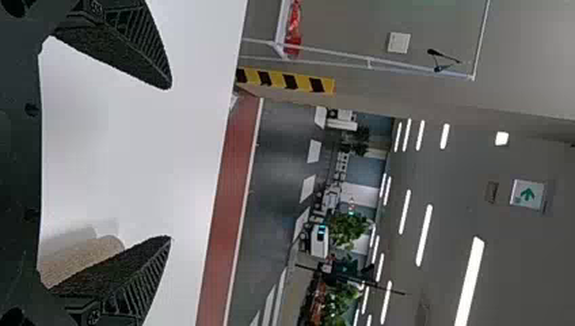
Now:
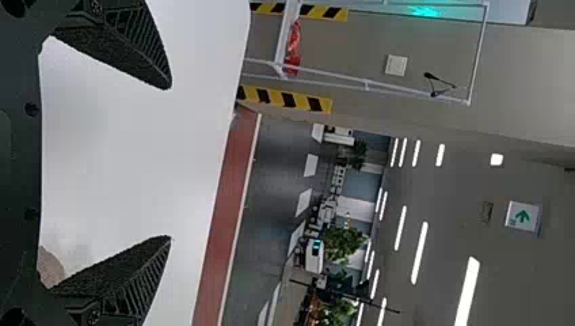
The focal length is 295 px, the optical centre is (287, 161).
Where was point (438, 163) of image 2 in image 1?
[442, 145]
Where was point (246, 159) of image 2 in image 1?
[248, 145]
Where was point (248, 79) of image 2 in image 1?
[248, 61]
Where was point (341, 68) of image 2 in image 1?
[342, 47]
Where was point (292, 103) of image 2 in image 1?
[294, 85]
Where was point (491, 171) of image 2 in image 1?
[496, 151]
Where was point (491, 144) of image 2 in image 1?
[496, 121]
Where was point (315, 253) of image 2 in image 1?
[320, 238]
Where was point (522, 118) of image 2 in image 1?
[528, 93]
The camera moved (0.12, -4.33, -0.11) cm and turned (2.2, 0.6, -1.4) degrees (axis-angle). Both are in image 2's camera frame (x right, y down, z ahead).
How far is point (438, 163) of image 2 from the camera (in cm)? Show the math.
In image 1: (442, 145)
Lens distortion: small
With the camera's turn undone = (442, 145) rotated by (-2.2, -0.6, 1.4) degrees = (438, 160)
Parallax in y = 160 - 163 = -3 px, too small to triangulate
Depth by eye ≈ 586.2 cm
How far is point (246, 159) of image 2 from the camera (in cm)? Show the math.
In image 1: (248, 145)
Lens distortion: small
With the camera's turn undone = (248, 145) rotated by (-2.2, -0.6, 1.4) degrees = (245, 155)
Parallax in y = 155 - 159 = -4 px, too small to triangulate
Depth by eye ≈ 307.3 cm
